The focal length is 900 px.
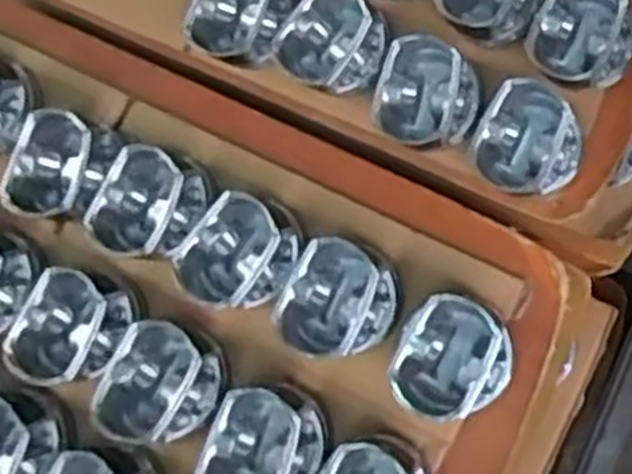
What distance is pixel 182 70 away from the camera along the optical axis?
2.393 feet

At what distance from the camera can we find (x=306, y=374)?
0.629 metres

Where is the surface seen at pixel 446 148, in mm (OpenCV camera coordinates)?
(93, -63, 639)

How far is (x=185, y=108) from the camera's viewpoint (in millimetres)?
710

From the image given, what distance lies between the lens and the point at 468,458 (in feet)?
1.961

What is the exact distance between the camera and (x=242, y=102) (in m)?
0.702

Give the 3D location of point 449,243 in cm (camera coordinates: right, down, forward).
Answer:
(9.3, 0.5, 62.1)

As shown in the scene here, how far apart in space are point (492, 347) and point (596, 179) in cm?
14.5

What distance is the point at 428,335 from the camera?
0.573 m

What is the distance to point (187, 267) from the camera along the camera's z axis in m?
0.648

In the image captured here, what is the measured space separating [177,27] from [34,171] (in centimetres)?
15.0

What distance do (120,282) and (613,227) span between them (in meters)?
0.357

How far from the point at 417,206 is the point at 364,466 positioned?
0.174 m

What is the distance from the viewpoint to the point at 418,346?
572mm

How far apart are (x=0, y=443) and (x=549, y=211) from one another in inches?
15.55

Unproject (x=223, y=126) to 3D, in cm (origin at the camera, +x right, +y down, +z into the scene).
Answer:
(-6.4, -8.3, 69.7)

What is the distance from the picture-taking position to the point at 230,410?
60.4 cm
